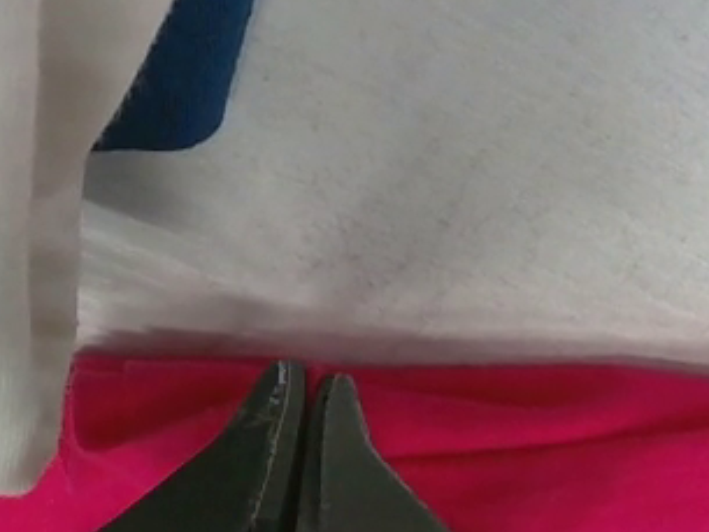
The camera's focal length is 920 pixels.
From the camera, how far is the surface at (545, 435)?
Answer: 18.5 cm.
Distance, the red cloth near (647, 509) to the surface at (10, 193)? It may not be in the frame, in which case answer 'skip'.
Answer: 16.2 cm.
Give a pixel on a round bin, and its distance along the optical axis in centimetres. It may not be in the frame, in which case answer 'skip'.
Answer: skip
